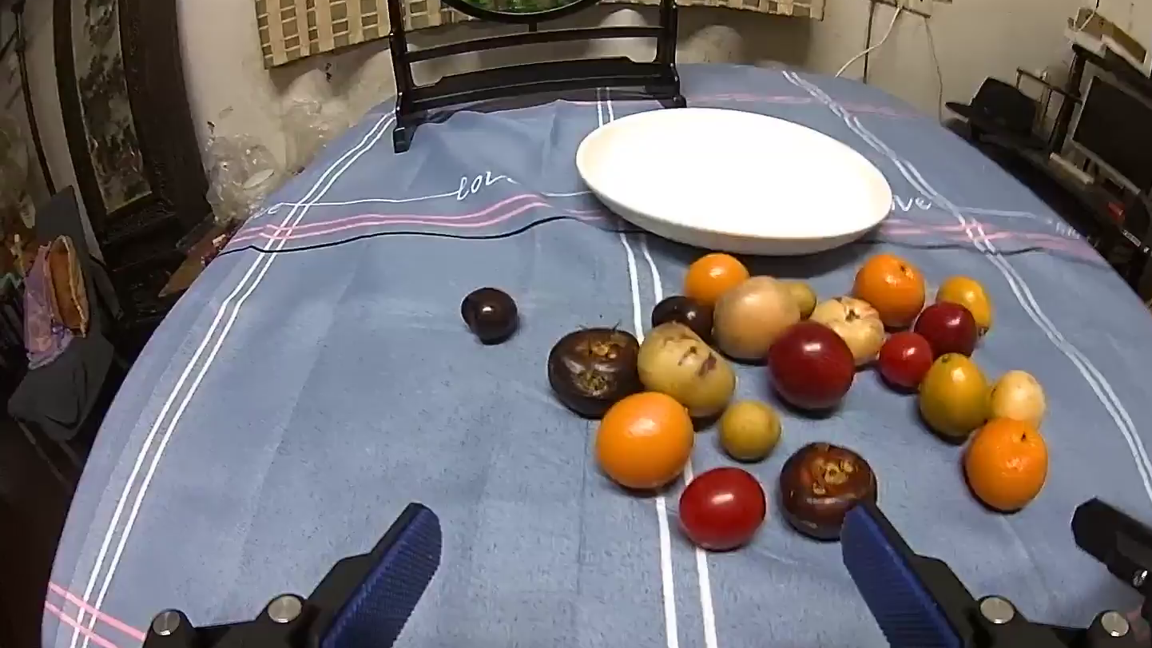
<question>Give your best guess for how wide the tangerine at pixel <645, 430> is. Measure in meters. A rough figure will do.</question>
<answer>0.04</answer>
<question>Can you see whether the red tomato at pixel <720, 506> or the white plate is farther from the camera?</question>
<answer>white plate</answer>
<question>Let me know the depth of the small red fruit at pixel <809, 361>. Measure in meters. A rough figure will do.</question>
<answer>0.20</answer>
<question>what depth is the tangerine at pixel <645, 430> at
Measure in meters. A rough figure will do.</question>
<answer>0.18</answer>
